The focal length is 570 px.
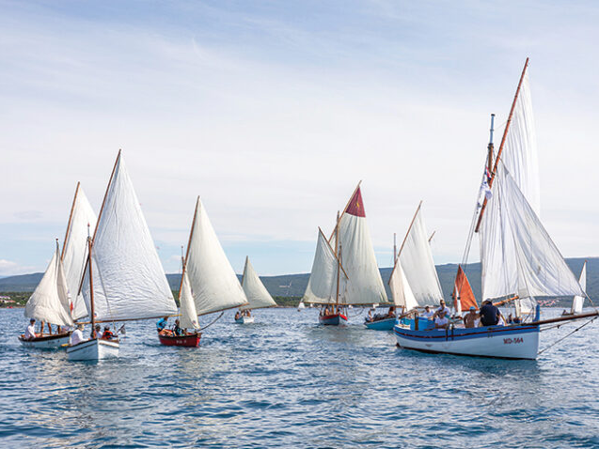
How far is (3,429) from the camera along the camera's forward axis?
22395 millimetres

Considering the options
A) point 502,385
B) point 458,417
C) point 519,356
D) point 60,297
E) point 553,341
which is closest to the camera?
point 458,417

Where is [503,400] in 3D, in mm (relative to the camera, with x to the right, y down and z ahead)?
(9688, 8374, 27140)

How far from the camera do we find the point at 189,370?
3729 cm

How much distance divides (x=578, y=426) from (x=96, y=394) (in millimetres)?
22032

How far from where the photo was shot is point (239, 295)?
183 ft

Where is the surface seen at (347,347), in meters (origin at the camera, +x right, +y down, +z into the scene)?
(4.55, 11.64, 54.36)

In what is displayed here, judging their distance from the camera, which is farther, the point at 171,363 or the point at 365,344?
the point at 365,344

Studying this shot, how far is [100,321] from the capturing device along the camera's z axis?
4258cm

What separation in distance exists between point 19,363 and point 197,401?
22.3 meters

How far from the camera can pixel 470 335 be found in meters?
41.2

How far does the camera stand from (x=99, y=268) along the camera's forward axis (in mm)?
42710

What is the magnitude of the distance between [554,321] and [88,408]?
28.2 m

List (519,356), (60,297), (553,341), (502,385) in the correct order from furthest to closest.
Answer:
(553,341) > (60,297) > (519,356) > (502,385)

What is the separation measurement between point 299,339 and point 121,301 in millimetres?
27779

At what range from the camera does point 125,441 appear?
20326 millimetres

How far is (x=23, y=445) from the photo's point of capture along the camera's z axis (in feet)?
65.9

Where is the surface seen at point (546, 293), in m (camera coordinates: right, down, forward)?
(15.37, 4.30, 35.51)

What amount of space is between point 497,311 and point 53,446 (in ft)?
98.7

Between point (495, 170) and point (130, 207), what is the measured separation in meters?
27.7

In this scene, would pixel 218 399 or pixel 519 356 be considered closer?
pixel 218 399

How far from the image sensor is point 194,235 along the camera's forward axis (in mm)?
54225

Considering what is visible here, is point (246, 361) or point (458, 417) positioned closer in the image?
point (458, 417)
